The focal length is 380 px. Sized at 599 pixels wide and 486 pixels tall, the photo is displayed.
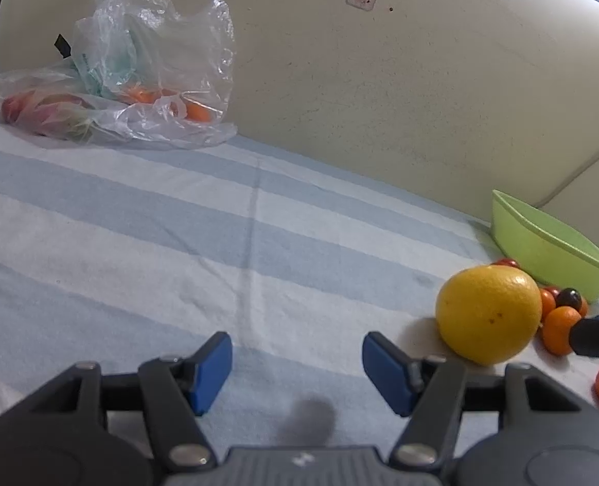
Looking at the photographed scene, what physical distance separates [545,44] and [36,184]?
0.628 m

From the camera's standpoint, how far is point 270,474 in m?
0.055

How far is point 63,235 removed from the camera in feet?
0.657

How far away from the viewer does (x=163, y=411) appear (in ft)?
0.241

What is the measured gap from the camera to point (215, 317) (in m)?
0.189

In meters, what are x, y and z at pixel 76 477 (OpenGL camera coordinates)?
(-0.037, -0.039, -0.047)

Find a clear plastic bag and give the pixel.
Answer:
(135,89)

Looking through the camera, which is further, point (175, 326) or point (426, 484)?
point (175, 326)

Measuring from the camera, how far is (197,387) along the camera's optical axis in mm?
101

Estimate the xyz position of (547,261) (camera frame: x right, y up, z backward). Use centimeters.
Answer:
(27.1, -1.9, -35.7)

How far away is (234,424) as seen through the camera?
5.48 inches

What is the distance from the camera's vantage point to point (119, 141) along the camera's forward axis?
333 mm

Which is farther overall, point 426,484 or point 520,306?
point 520,306

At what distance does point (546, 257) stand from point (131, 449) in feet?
1.389

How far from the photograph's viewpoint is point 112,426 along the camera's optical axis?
11.6 centimetres

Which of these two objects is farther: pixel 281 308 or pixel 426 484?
pixel 281 308

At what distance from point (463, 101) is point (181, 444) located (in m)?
0.532

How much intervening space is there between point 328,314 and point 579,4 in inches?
23.22
